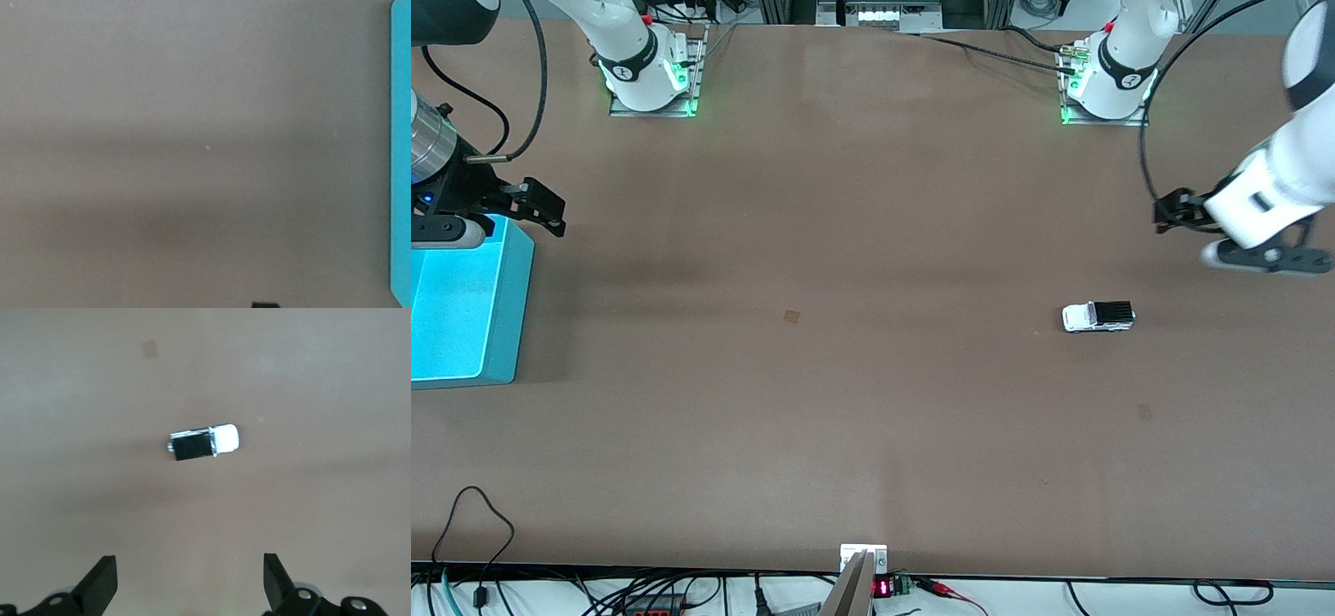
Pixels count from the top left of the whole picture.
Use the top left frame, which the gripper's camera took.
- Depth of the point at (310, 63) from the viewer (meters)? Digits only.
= 0.55
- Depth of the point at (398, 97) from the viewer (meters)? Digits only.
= 0.55
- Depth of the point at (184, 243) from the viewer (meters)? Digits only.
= 0.58
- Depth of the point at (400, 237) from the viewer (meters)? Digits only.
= 0.57
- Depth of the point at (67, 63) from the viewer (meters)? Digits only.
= 0.53
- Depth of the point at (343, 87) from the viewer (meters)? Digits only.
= 0.56
